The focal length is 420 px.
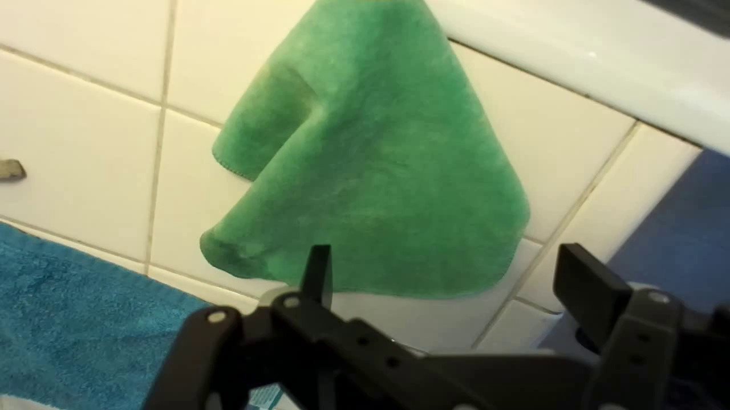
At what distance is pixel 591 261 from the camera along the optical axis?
0.456 feet

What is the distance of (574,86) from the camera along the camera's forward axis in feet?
0.66

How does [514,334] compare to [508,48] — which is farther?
[514,334]

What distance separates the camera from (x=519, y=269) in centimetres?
25.2

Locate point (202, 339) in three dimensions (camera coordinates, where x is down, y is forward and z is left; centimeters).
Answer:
(3.1, 9.8, 3.9)

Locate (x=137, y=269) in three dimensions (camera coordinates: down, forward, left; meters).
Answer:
(0.041, 0.279, 0.154)

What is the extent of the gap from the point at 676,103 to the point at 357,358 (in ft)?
0.67

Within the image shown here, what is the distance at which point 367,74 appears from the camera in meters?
0.18

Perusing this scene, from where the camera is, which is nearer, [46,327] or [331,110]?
[331,110]

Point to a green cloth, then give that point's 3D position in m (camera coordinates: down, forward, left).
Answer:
(376, 171), at (-0.019, 0.220, -0.004)

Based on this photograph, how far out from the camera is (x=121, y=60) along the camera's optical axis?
21.3 cm

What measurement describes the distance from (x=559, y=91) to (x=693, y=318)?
0.12 m

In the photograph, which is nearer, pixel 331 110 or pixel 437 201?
pixel 331 110

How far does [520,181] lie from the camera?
226 millimetres

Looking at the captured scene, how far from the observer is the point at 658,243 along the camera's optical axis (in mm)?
1239

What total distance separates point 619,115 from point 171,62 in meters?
0.22

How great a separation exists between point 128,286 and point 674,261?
1.47 m

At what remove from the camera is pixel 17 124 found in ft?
0.77
